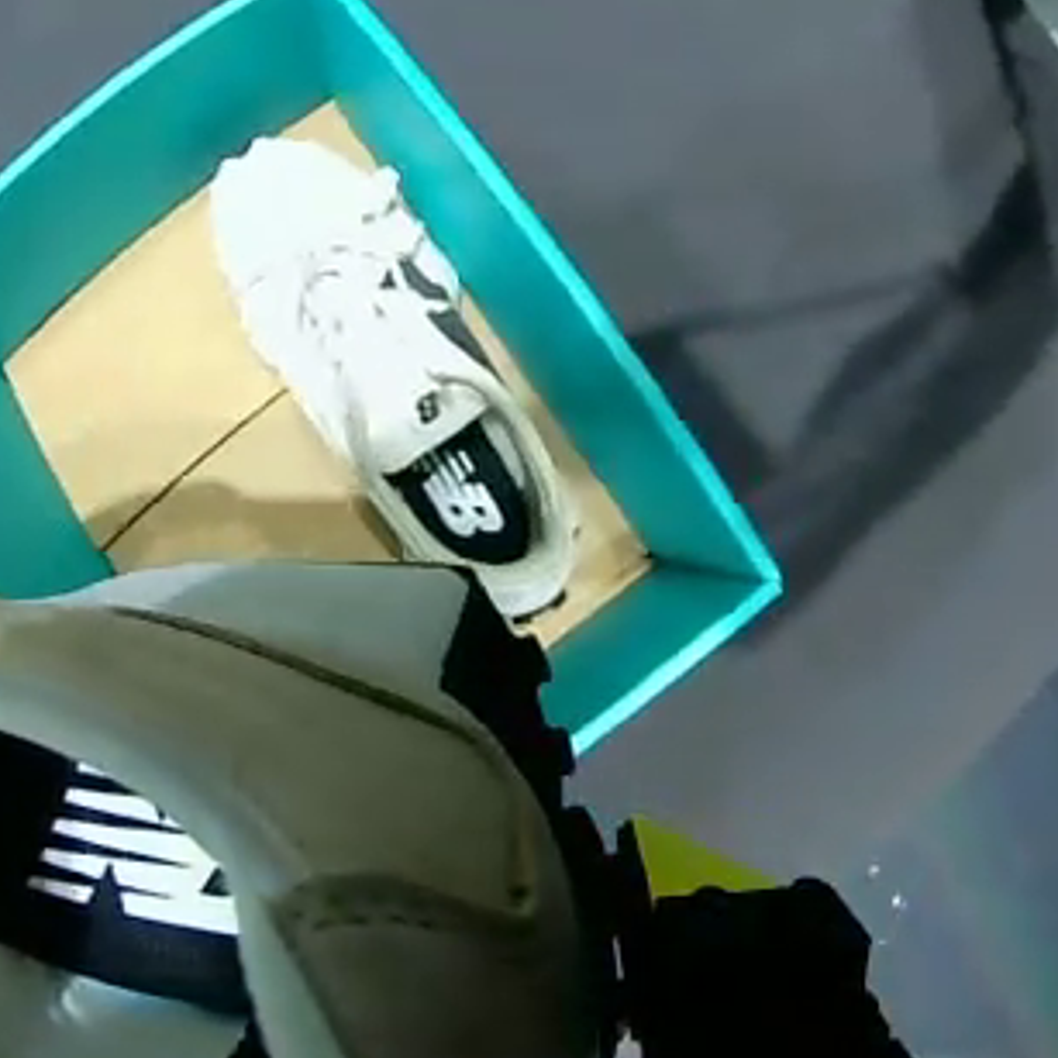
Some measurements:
How much jaw opening does the shoe @ column 342, row 291 require? In centimetres, please. No need to be exact. Number only.
Answer:
8
How far does the shoe @ column 342, row 291 lie from the point of view of this shot? In centimetres, please. No need to be exact. Number only.
Answer:
31
